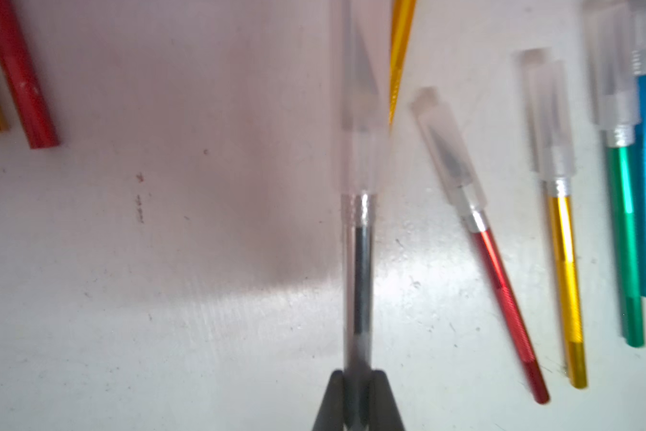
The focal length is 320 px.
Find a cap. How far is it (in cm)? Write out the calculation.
Position in the image: (444, 140)
Edges: (422, 88), (472, 212)
Size in the image = sqrt((472 - 422)^2 + (212 - 88)^2) = 134 px
Actual size ≈ 4.9 cm
Depth = focal length * actual size / size in the image = 320 * 4.9 / 134 = 11.7 cm
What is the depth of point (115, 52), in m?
0.107
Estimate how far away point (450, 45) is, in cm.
11.6
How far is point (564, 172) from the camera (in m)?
0.123
